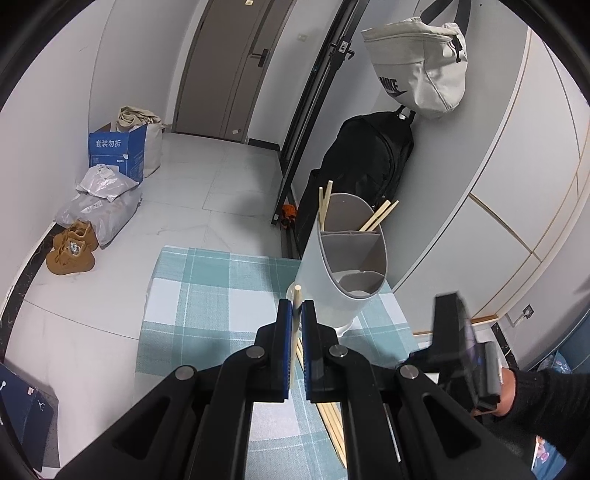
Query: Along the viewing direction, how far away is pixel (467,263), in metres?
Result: 0.492 metres
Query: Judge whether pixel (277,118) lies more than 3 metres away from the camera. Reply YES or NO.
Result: NO
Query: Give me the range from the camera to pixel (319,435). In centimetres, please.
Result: 20.1 centimetres
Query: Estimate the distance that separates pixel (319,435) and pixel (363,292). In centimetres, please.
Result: 18.8 centimetres
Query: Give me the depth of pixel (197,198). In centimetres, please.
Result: 119.0 centimetres
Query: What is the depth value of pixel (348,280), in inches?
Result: 10.4 inches
